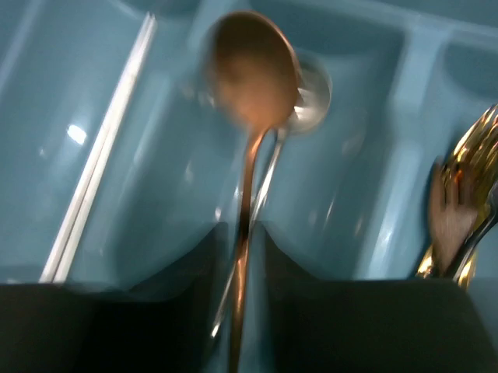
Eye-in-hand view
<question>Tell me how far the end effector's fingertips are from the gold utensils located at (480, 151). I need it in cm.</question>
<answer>My estimate: 15.4 cm.</answer>
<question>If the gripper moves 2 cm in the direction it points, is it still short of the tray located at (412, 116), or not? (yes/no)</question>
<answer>Yes.</answer>
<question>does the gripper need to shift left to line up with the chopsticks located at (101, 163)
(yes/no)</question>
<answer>Yes.</answer>
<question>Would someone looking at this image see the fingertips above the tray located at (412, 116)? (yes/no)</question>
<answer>No.</answer>
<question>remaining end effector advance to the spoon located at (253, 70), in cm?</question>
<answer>The spoon located at (253, 70): 4.4 cm.</answer>
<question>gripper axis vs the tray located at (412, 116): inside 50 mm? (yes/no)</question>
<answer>No.</answer>
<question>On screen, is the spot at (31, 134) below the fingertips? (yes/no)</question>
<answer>No.</answer>
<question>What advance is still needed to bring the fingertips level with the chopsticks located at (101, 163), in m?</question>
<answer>About 0.075 m, forward only.</answer>
